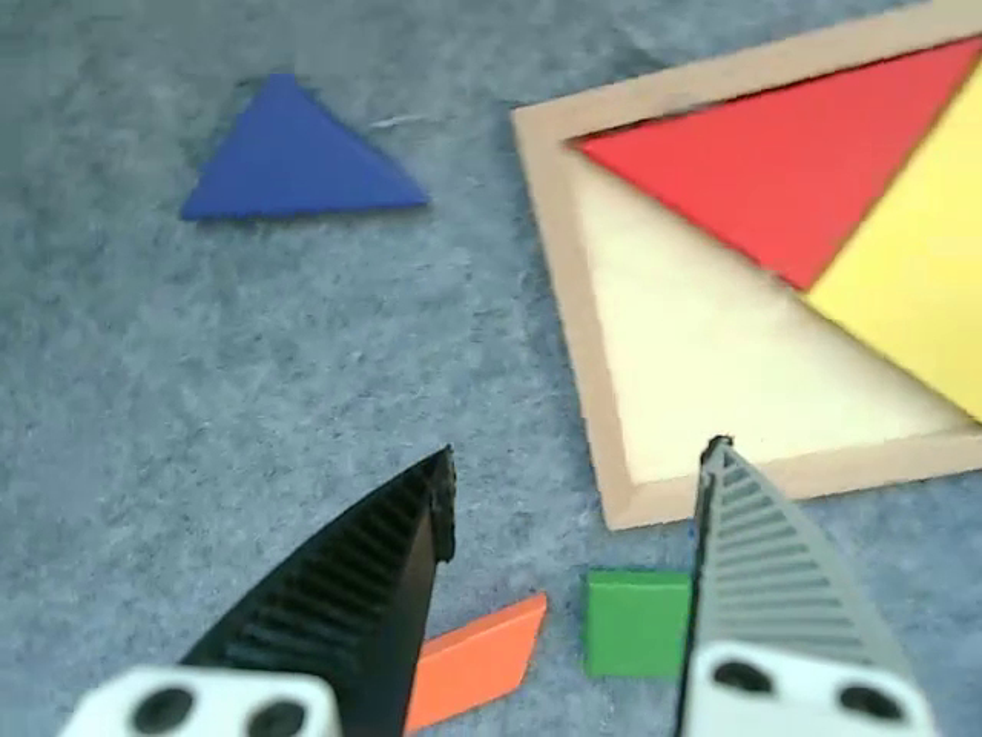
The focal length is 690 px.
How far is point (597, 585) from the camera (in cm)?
21.3
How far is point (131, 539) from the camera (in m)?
0.23
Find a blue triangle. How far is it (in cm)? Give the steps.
Pixel: (292, 155)
Edges: (300, 85), (305, 214)
Size in pixels = sqrt((305 - 300)^2 + (214 - 85)^2) = 129 px
Actual size ≈ 3.1 cm
Depth = focal length * actual size / size in pixels = 690 * 3.1 / 129 = 16.6 cm
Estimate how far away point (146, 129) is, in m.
0.18
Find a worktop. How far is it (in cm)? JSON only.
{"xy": [230, 384], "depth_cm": 20.6}
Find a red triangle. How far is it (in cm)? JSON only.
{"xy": [783, 161], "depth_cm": 16.8}
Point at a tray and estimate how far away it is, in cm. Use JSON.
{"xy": [551, 260], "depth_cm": 18.0}
